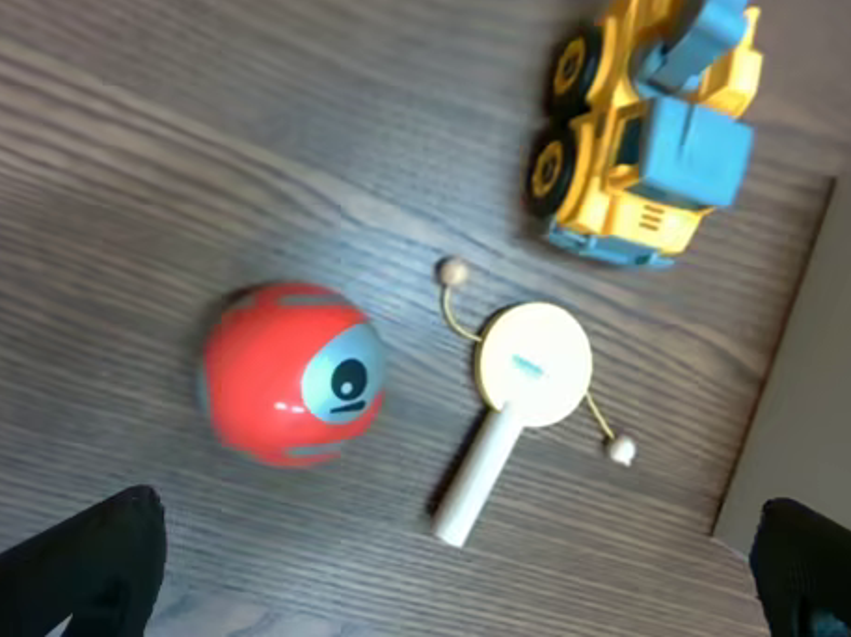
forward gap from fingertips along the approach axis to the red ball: 7.9 cm
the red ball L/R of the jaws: Left
